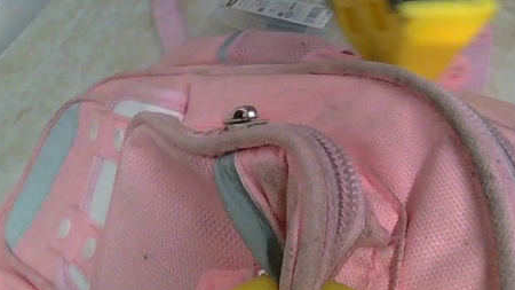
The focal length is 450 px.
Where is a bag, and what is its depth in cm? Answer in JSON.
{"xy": [283, 155], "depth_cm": 10.0}
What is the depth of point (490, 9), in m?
0.129
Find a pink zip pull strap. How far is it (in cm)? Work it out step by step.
Location: (164, 2)
Opposite edges: (153, 19), (180, 12)
Size in the image = sqrt((180 - 153)^2 + (19 - 12)^2) = 28 px
Real size: about 3.1 cm
Depth = focal length * real size / size in the image = 450 * 3.1 / 28 = 49.8 cm
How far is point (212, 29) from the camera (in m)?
0.441
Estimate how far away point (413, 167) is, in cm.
10.4
